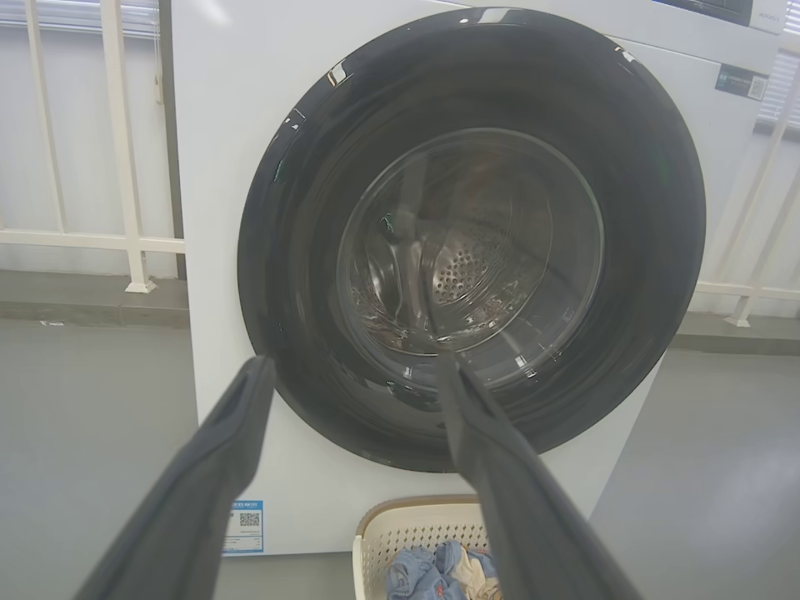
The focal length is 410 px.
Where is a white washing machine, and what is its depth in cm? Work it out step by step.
Location: (464, 148)
Edges: (188, 277), (696, 277)
Span in the image = 696 − 188 = 508 px
Physical span ≈ 50.7 cm
Distance = focal length × physical span / span in the image = 410 × 50.7 / 508 = 40.9 cm
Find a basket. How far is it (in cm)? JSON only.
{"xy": [427, 519], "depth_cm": 54.8}
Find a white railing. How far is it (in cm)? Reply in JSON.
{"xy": [131, 242], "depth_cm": 109.1}
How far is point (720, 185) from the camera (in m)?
0.431
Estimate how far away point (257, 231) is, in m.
0.365
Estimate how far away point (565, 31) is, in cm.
32.7
